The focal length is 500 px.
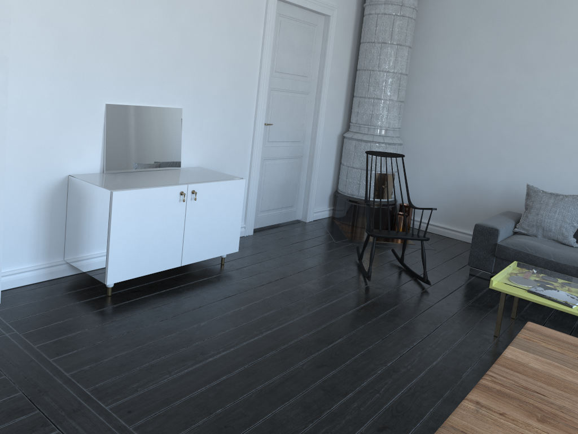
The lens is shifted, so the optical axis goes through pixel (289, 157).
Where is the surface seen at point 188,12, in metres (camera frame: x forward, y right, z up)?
(4.02, -0.81, 1.17)

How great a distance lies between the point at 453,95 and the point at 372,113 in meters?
0.96

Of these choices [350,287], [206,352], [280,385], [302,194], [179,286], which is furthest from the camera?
[302,194]

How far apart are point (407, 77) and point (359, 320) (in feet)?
11.7

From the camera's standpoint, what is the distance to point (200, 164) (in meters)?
4.39

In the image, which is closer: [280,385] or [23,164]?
[280,385]

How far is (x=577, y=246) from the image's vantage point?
4408 mm

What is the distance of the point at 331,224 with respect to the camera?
584 cm

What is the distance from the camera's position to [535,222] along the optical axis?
4.59m

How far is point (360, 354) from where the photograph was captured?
2.91 meters

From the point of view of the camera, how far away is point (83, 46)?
3384 mm

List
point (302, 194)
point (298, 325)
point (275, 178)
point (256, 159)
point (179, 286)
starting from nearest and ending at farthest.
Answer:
1. point (298, 325)
2. point (179, 286)
3. point (256, 159)
4. point (275, 178)
5. point (302, 194)

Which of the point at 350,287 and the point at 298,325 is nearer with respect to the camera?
the point at 298,325

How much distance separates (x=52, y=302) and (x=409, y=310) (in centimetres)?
242

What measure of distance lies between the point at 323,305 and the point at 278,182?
2044 mm

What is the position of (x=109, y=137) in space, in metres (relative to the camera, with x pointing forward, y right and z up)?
(3.62, -1.30, 0.15)

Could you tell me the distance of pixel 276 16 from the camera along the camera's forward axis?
4916 millimetres

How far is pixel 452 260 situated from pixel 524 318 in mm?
1278

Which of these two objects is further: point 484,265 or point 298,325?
point 484,265

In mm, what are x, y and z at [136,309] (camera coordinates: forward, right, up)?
(3158, -970, -963)

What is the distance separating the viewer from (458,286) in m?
4.21

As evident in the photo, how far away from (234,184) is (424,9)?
3.47m

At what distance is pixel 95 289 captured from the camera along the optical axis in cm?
338
